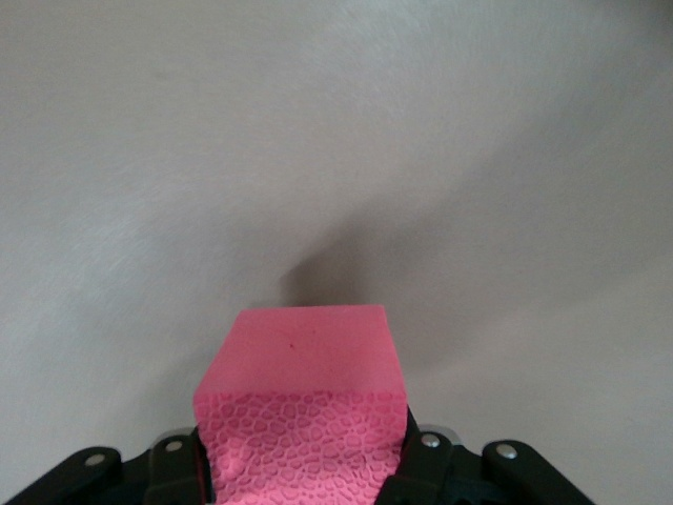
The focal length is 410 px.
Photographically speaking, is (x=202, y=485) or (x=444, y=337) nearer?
(x=202, y=485)

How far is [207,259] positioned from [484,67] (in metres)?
0.146

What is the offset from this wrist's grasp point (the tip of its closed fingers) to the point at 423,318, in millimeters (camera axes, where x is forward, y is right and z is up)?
(35, 52, 29)

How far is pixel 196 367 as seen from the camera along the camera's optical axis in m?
0.204

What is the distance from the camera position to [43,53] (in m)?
0.164

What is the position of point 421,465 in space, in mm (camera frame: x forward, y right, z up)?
(101, 21, -53)

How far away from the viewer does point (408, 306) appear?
0.197m

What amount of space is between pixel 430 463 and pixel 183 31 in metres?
0.177

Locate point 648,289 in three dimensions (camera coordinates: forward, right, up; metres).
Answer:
(0.195, 0.150, -0.017)

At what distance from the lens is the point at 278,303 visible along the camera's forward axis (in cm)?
19.5

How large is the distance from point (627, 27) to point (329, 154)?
0.427ft

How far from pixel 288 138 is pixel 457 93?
0.074 meters

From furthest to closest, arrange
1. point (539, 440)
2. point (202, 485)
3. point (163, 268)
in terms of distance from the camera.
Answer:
point (539, 440)
point (163, 268)
point (202, 485)

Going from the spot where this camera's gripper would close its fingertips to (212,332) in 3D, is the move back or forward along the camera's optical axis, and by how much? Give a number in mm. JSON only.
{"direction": "forward", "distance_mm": 35}

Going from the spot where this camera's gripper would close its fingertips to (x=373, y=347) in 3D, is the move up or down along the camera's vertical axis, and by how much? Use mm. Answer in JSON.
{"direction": "up", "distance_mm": 30}

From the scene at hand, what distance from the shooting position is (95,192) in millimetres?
180

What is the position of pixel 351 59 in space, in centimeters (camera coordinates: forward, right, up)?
(16.5, 0.5, 8.0)

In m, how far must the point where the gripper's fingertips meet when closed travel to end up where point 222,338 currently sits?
0.062

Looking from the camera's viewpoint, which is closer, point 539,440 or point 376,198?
point 376,198

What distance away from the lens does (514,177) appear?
0.588 ft

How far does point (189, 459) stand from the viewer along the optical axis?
106 millimetres

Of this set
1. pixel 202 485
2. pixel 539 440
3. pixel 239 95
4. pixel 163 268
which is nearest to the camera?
pixel 202 485

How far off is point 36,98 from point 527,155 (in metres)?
0.210

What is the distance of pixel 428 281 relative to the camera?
19.3 centimetres

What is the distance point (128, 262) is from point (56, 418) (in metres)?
0.100

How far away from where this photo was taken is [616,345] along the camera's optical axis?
0.203 meters
